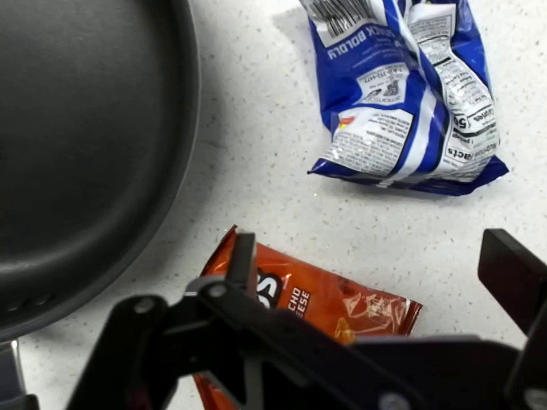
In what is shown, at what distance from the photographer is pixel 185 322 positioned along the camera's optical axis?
10.7cm

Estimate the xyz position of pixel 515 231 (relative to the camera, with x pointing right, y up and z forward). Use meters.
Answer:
(0.175, -0.019, 0.295)

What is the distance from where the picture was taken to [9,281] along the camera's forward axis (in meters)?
0.261

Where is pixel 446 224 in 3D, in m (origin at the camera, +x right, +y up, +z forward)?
(0.123, -0.014, 0.290)

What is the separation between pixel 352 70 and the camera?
0.785 feet

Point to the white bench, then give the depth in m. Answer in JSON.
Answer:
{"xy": [257, 143], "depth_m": 0.270}

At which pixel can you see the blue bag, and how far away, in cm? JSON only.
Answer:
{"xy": [406, 102], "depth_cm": 22.2}

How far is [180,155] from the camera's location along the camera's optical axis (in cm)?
21.0

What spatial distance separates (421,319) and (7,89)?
1.020 feet

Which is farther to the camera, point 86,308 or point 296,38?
point 86,308

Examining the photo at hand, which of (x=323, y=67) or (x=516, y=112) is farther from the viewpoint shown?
(x=516, y=112)

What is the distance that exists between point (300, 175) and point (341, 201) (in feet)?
0.110

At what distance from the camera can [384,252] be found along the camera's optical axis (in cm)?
29.1

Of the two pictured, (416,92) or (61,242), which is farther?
(61,242)

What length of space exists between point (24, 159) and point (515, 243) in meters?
0.266

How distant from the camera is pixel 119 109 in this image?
0.257m

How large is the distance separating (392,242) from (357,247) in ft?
0.084

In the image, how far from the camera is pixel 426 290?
0.982ft

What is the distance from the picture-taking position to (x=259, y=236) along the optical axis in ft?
0.926
